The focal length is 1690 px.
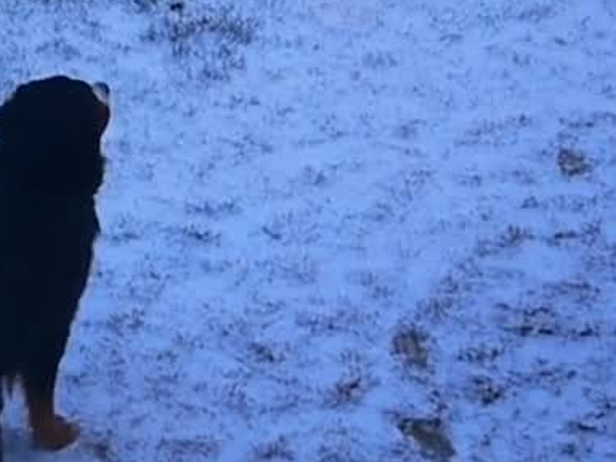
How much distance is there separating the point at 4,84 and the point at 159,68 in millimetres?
507

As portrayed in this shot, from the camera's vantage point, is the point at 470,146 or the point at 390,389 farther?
the point at 470,146

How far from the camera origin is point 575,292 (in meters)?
4.77

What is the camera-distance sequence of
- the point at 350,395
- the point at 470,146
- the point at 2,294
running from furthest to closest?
1. the point at 470,146
2. the point at 350,395
3. the point at 2,294

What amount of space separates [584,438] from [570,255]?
722 mm

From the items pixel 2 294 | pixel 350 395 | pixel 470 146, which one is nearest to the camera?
pixel 2 294

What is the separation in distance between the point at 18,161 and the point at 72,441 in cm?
89

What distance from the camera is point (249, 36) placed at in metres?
5.60

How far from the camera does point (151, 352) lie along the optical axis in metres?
4.44

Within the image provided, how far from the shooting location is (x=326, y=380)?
14.5ft

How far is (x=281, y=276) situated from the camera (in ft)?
15.4

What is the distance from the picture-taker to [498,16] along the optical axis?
5.79 metres

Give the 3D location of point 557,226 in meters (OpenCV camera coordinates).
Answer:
(0.72, -0.01, 4.98)

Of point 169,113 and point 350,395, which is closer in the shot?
point 350,395

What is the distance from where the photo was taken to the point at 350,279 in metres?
4.72

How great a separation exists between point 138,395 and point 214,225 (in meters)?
0.72

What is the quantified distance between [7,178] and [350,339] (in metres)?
1.29

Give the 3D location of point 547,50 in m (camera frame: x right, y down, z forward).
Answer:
(0.79, -0.60, 5.65)

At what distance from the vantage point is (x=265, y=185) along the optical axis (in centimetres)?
502

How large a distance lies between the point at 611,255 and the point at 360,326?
0.81 metres

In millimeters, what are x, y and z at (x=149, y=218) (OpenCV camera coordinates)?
(-456, -34, 4852)

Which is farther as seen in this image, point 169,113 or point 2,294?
point 169,113

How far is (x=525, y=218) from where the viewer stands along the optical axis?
16.4 ft
